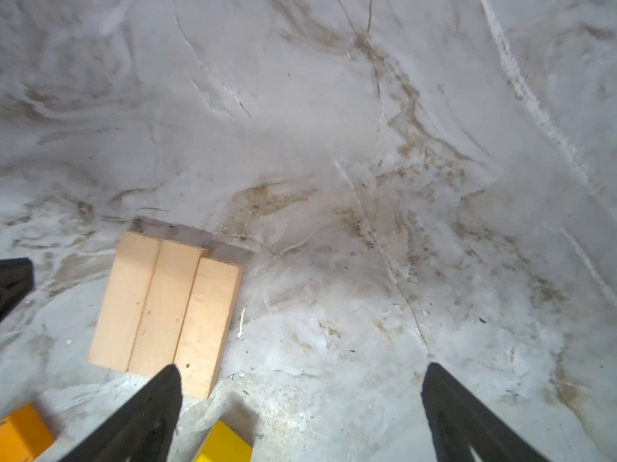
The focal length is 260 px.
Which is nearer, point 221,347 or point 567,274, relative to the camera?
point 221,347

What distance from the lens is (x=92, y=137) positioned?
0.564 feet

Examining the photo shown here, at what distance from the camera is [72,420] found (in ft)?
0.534

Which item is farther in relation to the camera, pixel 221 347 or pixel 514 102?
pixel 514 102

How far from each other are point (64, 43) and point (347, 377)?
28.3cm

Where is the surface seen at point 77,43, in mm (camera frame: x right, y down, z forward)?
(-157, -120, 175)

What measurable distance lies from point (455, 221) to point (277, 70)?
0.153 metres

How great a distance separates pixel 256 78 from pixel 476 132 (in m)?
0.154

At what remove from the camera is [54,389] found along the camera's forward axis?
0.163 m

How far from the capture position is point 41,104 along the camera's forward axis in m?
0.172

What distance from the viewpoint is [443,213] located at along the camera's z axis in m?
0.177

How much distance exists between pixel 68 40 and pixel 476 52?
0.280m

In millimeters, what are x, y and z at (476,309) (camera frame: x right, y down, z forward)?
(110, 49, 175)

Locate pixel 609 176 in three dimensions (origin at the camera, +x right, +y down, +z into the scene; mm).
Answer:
(204, -35, 183)

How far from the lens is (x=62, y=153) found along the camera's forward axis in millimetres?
171

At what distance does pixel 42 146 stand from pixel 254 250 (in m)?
0.156

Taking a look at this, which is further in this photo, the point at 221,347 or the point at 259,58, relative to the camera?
the point at 259,58

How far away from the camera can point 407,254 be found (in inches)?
6.90

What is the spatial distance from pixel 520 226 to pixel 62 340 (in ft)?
1.010

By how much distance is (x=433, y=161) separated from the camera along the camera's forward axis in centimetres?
17.9

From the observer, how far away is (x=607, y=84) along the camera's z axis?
186 mm
